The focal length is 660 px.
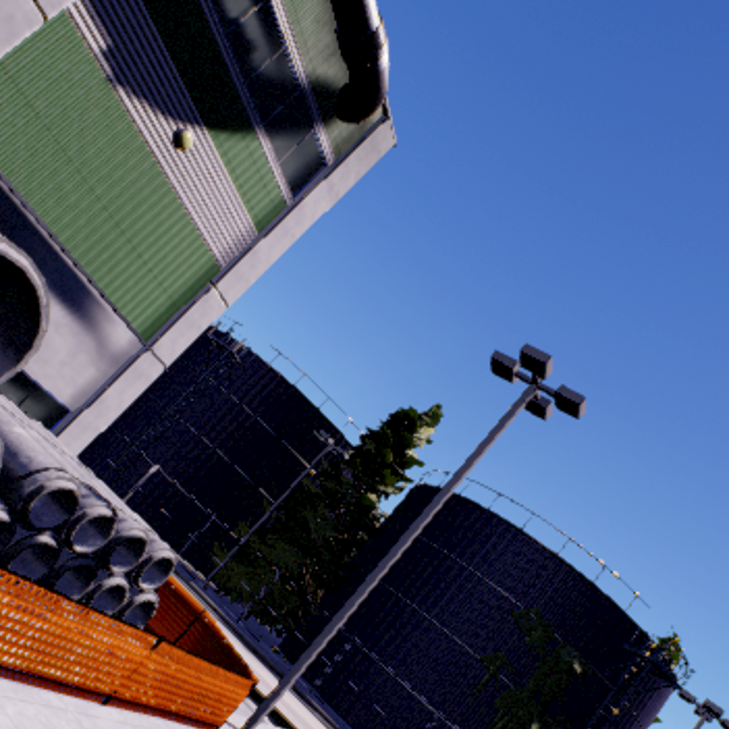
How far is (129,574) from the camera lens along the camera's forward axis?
41.6 ft

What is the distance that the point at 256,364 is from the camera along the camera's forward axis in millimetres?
42335

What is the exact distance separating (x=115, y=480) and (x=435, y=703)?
888 inches

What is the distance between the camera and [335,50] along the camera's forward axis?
19.0 metres

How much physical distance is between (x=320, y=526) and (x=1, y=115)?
25425 millimetres

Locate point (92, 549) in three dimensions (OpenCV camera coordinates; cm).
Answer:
(-480, 333, 1146)

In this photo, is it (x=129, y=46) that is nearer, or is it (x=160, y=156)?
(x=129, y=46)

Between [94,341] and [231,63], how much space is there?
7.36 m

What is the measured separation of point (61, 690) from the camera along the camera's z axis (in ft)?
25.0

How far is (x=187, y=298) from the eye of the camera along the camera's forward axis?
18.6m

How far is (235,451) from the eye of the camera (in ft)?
132

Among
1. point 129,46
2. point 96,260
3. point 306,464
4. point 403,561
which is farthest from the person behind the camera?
point 306,464

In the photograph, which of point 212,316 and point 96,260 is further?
point 212,316

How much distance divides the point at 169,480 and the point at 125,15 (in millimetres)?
29069

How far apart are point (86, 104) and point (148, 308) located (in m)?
4.95

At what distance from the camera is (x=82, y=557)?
11.5 metres

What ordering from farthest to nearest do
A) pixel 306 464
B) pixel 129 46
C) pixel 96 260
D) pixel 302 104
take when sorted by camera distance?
1. pixel 306 464
2. pixel 302 104
3. pixel 96 260
4. pixel 129 46

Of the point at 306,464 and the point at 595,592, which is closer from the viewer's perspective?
the point at 595,592

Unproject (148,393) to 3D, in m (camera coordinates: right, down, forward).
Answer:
(-13.84, 2.19, 43.15)

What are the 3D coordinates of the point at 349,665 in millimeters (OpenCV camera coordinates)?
(-683, 14507, 29998)

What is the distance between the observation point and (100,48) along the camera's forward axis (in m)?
14.5

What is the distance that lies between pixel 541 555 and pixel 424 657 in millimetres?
7356

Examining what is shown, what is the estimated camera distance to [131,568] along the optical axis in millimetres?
12392
